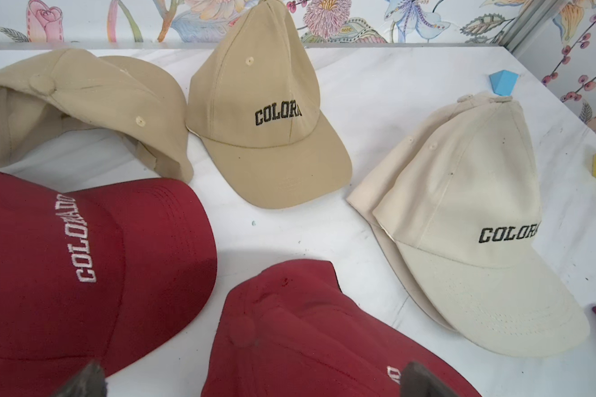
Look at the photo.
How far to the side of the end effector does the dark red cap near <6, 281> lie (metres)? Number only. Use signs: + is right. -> -0.149
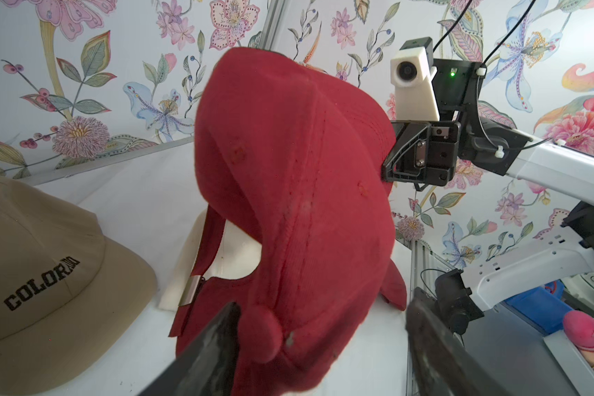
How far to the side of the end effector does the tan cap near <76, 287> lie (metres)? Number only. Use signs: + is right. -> -0.308
